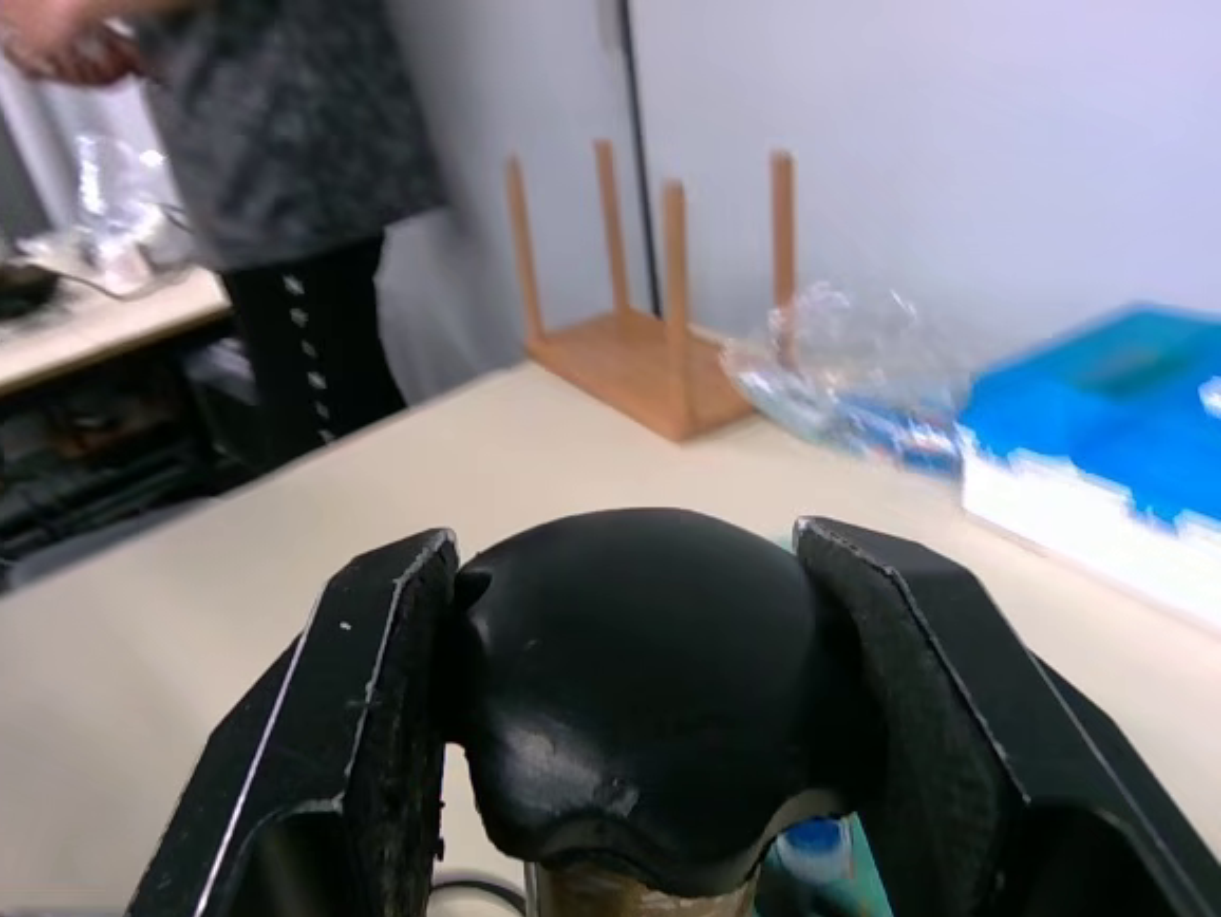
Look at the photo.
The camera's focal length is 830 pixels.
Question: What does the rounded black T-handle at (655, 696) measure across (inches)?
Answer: I'd say 1.6 inches.

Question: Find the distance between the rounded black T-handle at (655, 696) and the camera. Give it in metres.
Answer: About 0.073 metres.

